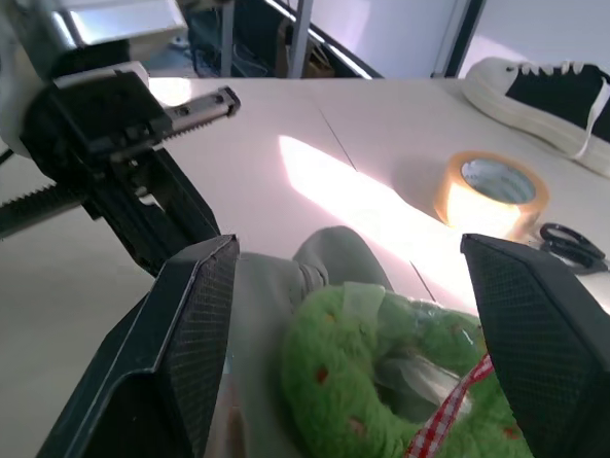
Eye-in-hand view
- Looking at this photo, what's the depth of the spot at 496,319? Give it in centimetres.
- I'd say 8.4 centimetres.
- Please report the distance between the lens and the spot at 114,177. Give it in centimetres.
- It's about 15.8 centimetres away.
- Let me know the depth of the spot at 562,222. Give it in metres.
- 0.442 metres from the camera.
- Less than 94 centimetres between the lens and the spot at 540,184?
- yes
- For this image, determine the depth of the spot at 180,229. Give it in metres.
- I'd estimate 0.170 metres.
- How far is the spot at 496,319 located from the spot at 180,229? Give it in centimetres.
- Approximately 12.7 centimetres.
